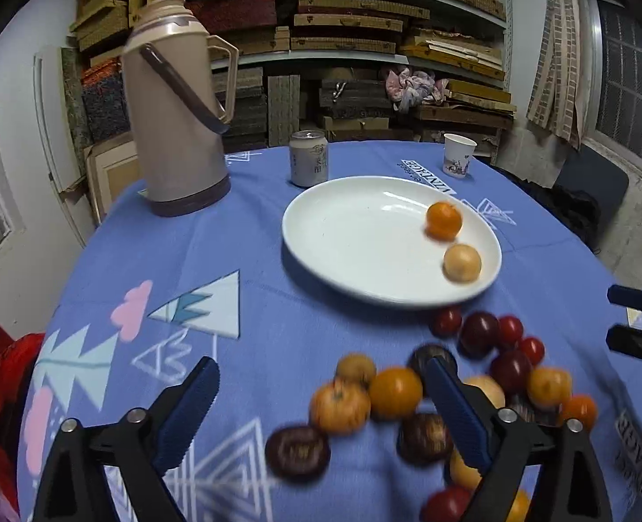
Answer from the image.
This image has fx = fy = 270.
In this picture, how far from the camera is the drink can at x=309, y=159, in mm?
420 millimetres
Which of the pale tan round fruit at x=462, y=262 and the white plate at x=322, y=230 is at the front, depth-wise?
the pale tan round fruit
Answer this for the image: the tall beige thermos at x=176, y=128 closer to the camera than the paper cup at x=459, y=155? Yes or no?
yes
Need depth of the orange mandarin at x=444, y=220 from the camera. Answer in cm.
30.3 centimetres
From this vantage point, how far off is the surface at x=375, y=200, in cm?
39.1 centimetres
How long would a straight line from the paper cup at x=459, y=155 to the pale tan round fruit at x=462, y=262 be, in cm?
35.2 centimetres
